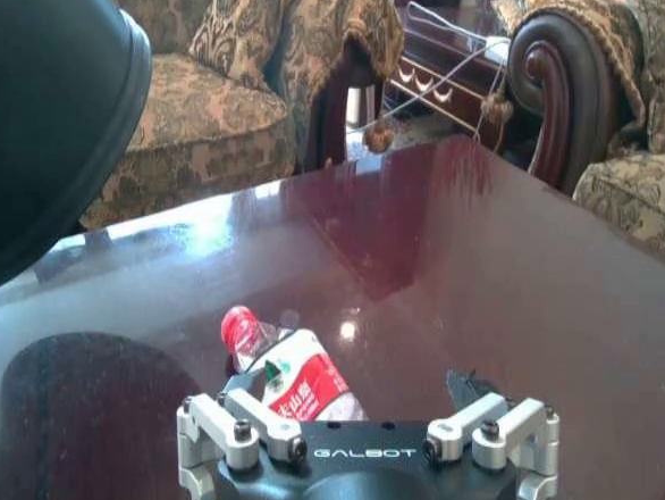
So how far away from us is point <312, 200> in this picture? Reply in plain English.
Answer:
58.0 centimetres.
How far do you reckon point <465, 43> is from point <549, 88>? Reply in plain English.
Answer:
Best guess: 48.1 centimetres.
How much greater is the camera distance to point <162, 5> than to point <486, 299>? Reply in plain English.
Answer:
Approximately 81.8 centimetres.
